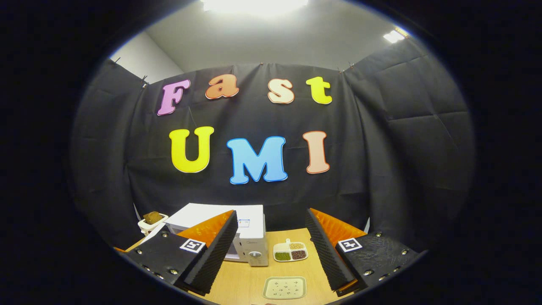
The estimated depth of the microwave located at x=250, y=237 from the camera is 35.7 cm.
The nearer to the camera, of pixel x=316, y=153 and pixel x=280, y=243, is pixel x=280, y=243.
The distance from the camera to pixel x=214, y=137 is 74.7 cm.
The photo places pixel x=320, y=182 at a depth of 80.7 cm.
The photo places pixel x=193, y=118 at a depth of 72.9 cm.
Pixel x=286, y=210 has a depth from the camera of 78.2 cm.
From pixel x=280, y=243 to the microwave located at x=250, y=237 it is 32.7 cm.
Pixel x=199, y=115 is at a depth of 73.5 cm.
